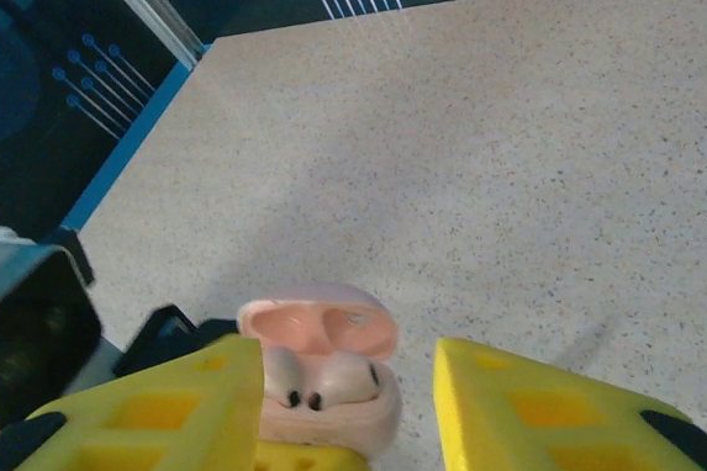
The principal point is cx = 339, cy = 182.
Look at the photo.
[request] pos of the whitish earbud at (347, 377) relative to cam, x right, y down, z forward, in mm
[reply] (2, 52, 127)
